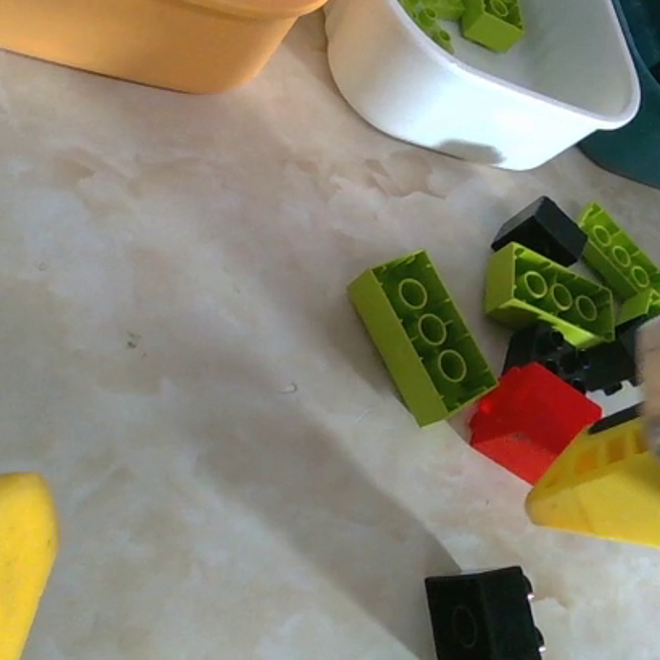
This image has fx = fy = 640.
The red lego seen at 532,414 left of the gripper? no
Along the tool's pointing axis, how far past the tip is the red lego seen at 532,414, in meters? 0.127
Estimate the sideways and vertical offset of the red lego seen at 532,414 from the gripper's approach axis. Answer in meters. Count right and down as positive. [0.062, 0.082]
